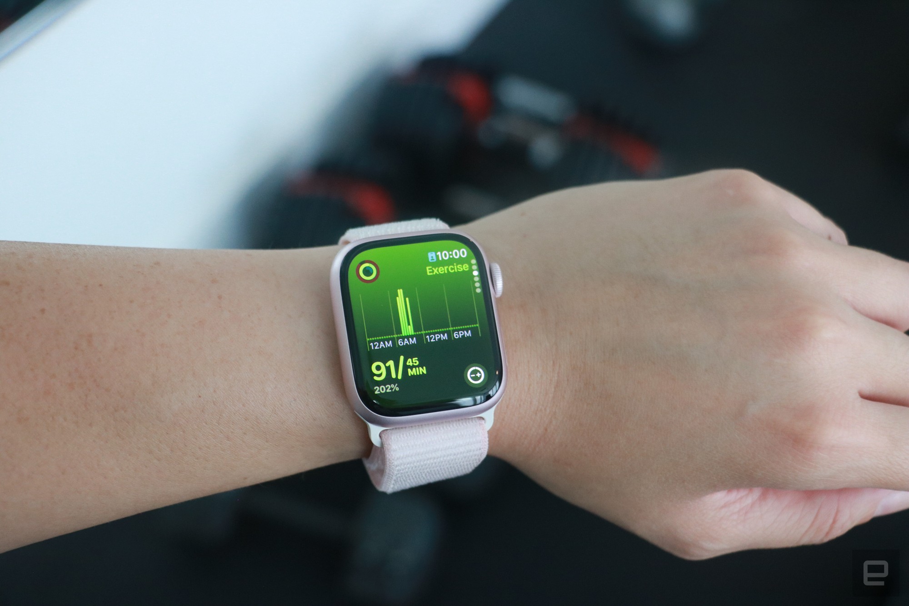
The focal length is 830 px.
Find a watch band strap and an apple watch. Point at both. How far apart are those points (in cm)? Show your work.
Watch band strap: pixel (425, 439), depth: about 18.5 cm
Apple watch: pixel (418, 348), depth: about 18.7 cm
Offset across the image: about 2.0 cm
Depth offset = 18.7 - 18.5 = 0.2 cm
Distance = sqrt(offset across the image^2 + depth offset^2) = sqrt(2.0^2 + 0.2^2) = 2.0 cm
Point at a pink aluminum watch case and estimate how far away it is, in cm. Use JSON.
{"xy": [349, 362], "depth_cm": 18.2}
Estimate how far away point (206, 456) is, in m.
0.184
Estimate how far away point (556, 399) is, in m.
0.197
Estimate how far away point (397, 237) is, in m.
0.194
